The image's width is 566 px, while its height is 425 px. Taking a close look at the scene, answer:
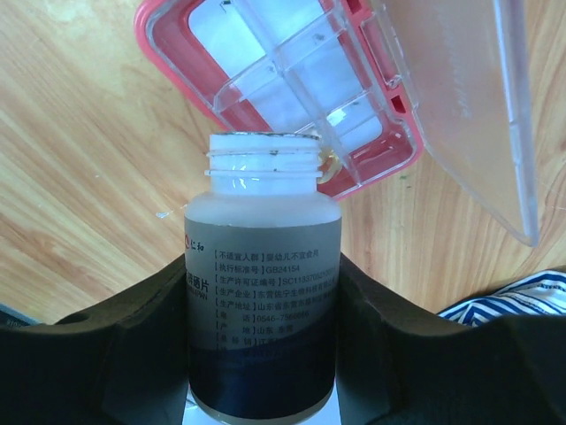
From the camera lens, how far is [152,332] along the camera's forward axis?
0.084 metres

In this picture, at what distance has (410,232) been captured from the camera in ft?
0.751

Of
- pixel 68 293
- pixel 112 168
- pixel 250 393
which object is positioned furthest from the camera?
pixel 68 293

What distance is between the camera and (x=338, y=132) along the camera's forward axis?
0.154 m

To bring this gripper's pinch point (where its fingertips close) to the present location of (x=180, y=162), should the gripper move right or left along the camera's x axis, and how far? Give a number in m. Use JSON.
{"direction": "left", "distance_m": 0.041}

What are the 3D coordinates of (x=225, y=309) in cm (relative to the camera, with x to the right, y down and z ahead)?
(-1.5, 2.7, 9.3)

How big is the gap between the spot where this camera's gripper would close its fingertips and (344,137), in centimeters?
6.4

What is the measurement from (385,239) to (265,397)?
160mm

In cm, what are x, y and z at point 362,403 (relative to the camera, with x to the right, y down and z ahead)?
(1.9, 4.6, 8.1)

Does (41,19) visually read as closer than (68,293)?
Yes

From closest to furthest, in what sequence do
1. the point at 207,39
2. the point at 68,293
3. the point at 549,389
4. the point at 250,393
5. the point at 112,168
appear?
the point at 549,389
the point at 250,393
the point at 207,39
the point at 112,168
the point at 68,293

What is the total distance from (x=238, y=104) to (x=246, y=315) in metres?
0.085

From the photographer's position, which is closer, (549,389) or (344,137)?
(549,389)

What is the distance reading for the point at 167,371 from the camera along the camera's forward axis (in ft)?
0.313

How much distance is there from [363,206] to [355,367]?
12.8cm

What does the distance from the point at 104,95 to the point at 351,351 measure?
0.424ft

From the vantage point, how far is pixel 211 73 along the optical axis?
0.417 ft

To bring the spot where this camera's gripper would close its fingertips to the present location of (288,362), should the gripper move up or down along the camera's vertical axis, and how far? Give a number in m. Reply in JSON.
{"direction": "down", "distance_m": 0.022}

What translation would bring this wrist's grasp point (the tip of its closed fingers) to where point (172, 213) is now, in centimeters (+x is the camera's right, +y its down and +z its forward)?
(-5.3, -1.8, 4.2)

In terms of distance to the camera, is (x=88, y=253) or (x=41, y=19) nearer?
(x=41, y=19)

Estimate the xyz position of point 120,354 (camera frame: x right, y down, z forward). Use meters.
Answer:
(-0.032, 0.028, 0.067)

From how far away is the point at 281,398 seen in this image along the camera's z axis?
95 millimetres

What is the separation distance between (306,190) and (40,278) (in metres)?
0.210

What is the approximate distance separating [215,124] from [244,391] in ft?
0.348

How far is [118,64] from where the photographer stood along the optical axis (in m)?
0.127

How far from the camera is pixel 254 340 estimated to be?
3.63 inches

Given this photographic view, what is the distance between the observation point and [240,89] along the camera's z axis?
0.134m
